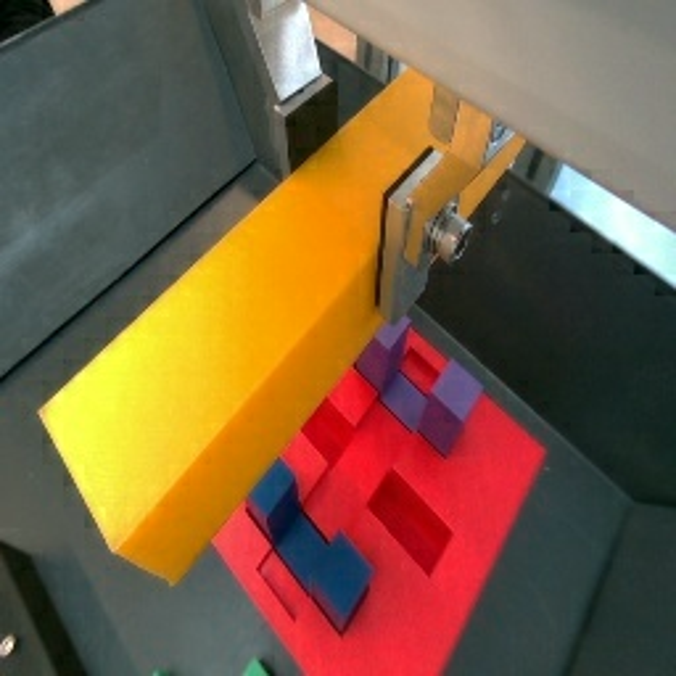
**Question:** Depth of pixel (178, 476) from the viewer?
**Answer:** Approximately 9.2 centimetres.

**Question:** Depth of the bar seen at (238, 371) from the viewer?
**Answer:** Approximately 10.2 centimetres.

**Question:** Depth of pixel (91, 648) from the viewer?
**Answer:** Approximately 33.9 centimetres.

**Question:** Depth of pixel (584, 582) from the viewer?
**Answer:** Approximately 36.3 centimetres.

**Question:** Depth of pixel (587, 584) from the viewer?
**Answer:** Approximately 36.1 centimetres.

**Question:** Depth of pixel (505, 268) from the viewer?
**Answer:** Approximately 37.0 centimetres.

